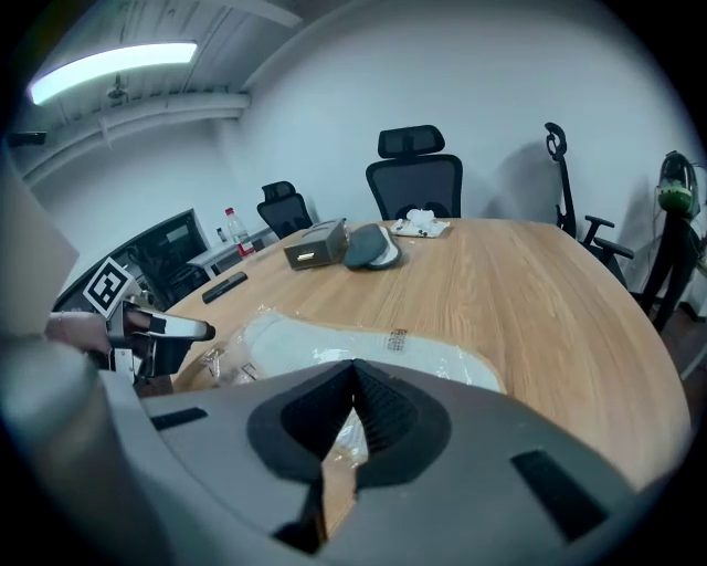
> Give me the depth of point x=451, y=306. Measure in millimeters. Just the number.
208
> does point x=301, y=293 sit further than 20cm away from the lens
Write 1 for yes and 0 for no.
1
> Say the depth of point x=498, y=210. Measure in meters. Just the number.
0.953
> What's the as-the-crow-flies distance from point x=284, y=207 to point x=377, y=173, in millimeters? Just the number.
1021
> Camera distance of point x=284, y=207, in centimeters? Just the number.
145.7
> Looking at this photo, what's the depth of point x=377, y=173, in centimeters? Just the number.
81.3
